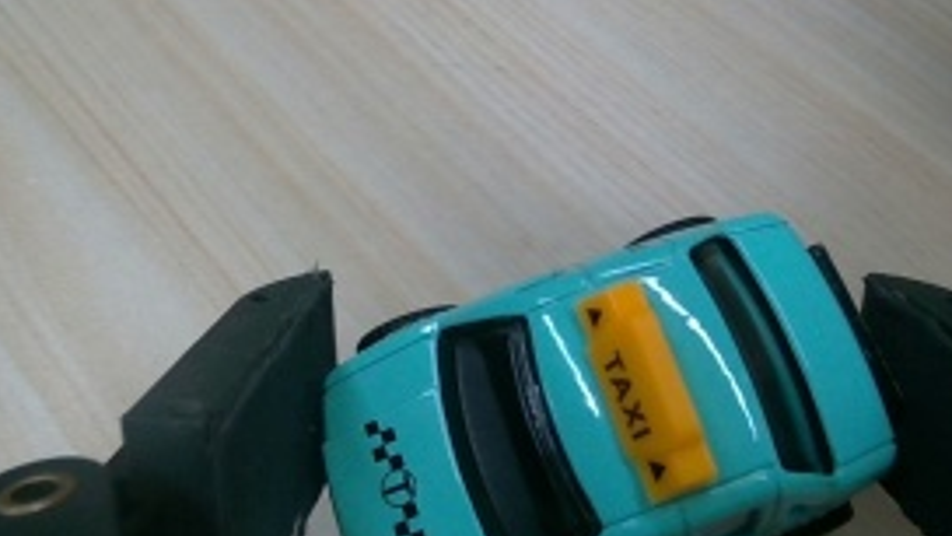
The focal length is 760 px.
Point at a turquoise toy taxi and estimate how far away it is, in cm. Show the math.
Position in the image: (603, 425)
Endpoints: (341, 527), (853, 335)
Apparent size = √((853 − 341)² + (527 − 335)²) = 547 px
Actual size ≈ 5.2 cm
Depth = focal length × actual size ÷ apparent size = 760 × 5.2 ÷ 547 = 7.2 cm
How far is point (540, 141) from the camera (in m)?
0.15
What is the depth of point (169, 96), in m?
0.15
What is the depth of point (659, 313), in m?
0.07
